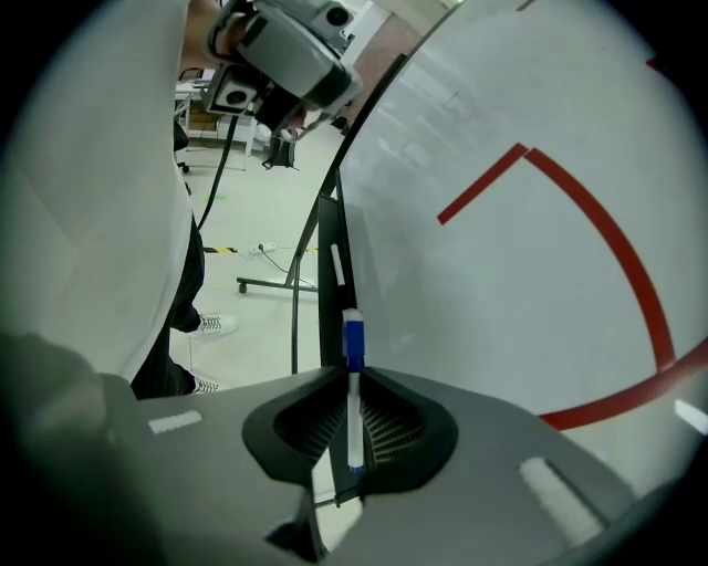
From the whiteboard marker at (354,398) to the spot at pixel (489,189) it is 17.0 centimeters.
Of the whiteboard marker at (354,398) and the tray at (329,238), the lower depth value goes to the whiteboard marker.
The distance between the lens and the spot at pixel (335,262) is 23.1 centimeters.
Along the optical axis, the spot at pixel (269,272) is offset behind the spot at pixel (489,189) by 98.8 centimeters.
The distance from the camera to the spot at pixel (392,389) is 7.7 centimeters.
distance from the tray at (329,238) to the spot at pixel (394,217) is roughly 12.0 centimeters
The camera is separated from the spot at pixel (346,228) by 27.2 centimeters.
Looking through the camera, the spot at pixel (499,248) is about 7.8 centimeters away.
